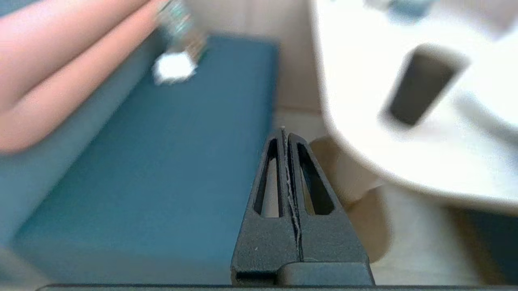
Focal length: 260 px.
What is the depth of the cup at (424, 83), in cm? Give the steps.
True size ≈ 11.6 cm
Opposite edges: (404, 123), (437, 59)
Apparent size = √((437 - 404)² + (123 - 59)²) = 72 px
Depth = focal length × true size / apparent size = 260 × 11.6 / 72 = 41.9 cm
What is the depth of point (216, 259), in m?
0.58
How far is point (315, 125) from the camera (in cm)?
177.2
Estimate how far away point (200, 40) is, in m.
1.18
